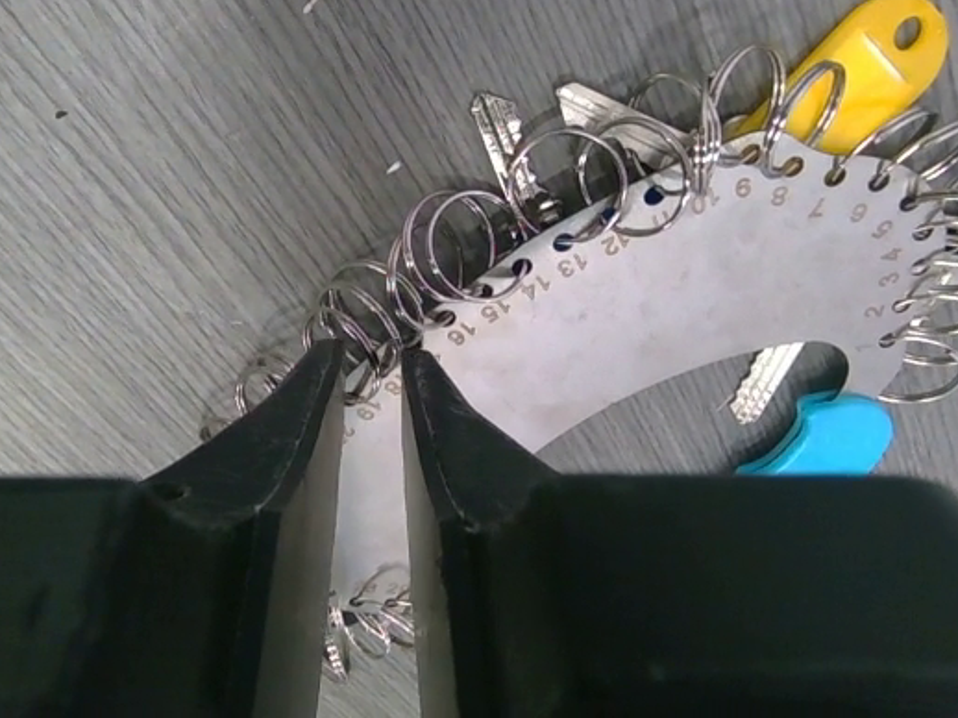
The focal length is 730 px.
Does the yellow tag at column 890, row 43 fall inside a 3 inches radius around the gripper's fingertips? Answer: no
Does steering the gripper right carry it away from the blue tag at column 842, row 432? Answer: no
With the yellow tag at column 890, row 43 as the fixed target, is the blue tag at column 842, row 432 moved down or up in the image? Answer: up
